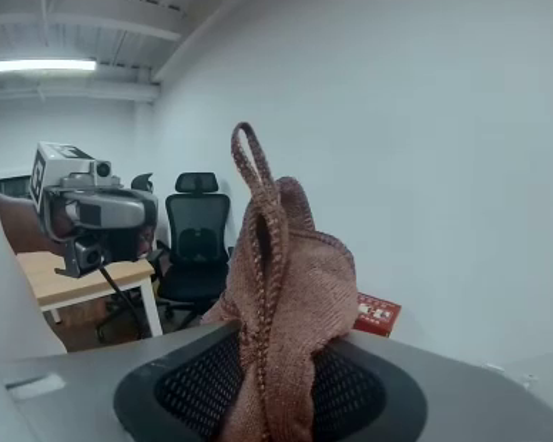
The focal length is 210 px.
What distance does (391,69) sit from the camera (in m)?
0.715

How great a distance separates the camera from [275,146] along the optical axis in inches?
47.32

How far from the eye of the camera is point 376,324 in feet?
2.349

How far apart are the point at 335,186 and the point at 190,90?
72.37 inches

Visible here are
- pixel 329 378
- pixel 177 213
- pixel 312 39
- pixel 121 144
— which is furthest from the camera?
pixel 121 144

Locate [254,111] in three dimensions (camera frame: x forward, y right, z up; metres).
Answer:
(1.293, -0.141, 0.698)

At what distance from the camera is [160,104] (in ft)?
8.183

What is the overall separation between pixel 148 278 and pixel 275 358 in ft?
2.917

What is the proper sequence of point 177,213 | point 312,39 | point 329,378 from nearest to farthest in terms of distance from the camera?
point 329,378 < point 312,39 < point 177,213

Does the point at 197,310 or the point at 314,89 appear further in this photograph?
the point at 197,310

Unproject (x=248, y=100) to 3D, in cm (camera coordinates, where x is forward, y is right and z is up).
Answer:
(131.8, -18.4, 79.9)

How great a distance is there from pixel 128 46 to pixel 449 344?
4050mm

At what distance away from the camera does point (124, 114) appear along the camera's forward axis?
2564mm

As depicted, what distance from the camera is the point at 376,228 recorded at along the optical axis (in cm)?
85.4

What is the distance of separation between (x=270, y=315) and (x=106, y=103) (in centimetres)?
378.1

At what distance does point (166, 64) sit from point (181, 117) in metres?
0.929

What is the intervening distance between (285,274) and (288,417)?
0.064 m

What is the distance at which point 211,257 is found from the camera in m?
1.507

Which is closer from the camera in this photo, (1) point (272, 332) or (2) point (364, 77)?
(1) point (272, 332)

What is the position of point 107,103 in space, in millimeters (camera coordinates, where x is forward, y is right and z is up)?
(2409, -2418, 1701)

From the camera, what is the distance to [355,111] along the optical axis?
859 millimetres

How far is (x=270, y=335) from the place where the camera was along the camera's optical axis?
0.084 meters
